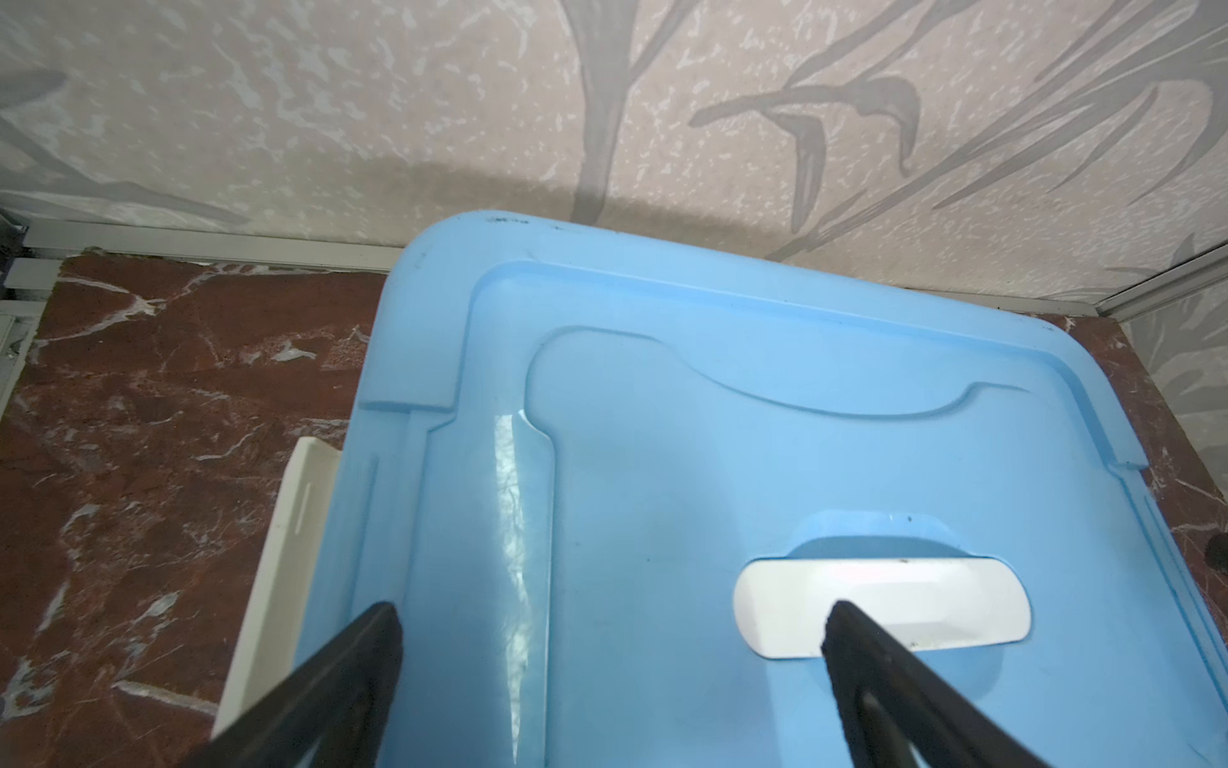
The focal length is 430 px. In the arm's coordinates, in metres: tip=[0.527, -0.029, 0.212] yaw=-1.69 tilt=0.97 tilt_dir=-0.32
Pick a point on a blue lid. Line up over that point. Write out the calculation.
Blue lid: pixel (637, 414)
Going straight down, the gripper lands at: (591, 630)
Gap right in the picture ≈ 0.014 m
Gap up in the picture ≈ 0.055 m
Picture right, in the arm's axes = (cos(yaw), sin(yaw)) = (cos(-1.69), sin(-1.69)) = (-0.119, -0.993)
Picture up, in the arm's axes = (-sin(yaw), cos(yaw)) = (0.993, -0.119)
Move = gap right · picture right + gap up · picture up = 0.014 · (-0.119, -0.993) + 0.055 · (0.993, -0.119) = (0.053, -0.020) m
Target = tip + move = (0.527, -0.029) + (0.053, -0.020) = (0.580, -0.049) m
Length of the move = √(0.053² + (-0.020)²) = 0.057 m
Lined up already (within 0.02 m)? 0.057 ≥ 0.02, so no
